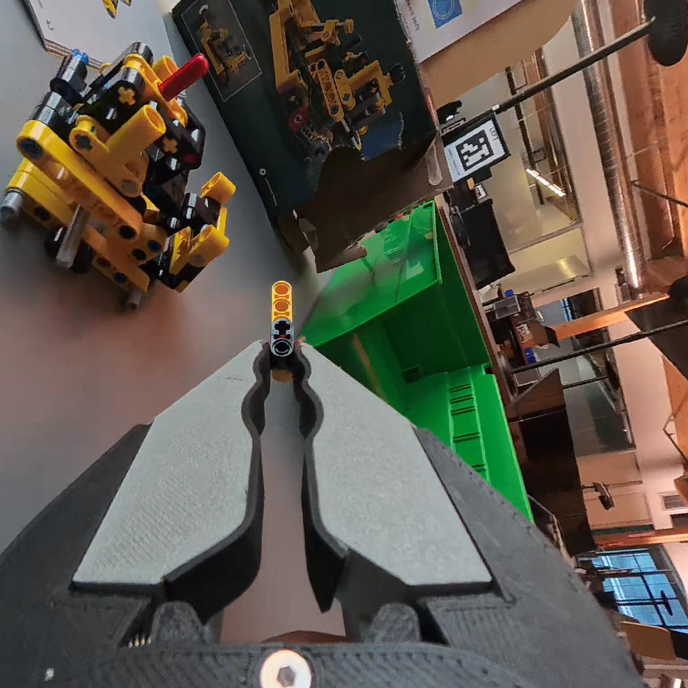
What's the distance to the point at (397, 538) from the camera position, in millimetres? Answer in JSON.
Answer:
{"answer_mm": 70}
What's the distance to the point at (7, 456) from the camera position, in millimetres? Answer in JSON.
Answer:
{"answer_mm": 100}
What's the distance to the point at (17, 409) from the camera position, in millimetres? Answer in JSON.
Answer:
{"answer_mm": 107}
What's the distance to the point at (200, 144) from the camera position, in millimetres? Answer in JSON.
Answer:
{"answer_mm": 145}
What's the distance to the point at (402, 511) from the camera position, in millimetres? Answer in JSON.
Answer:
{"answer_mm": 75}
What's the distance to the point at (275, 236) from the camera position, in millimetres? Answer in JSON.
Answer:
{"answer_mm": 323}
